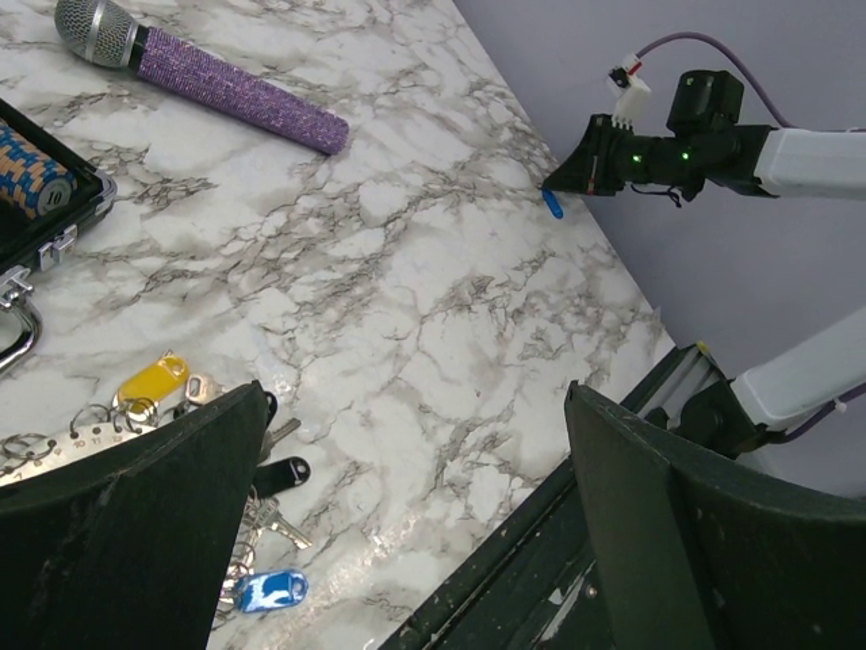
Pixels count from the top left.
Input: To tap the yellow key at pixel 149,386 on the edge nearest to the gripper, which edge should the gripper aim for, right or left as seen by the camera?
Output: right
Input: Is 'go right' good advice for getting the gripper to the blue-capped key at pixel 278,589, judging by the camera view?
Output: no
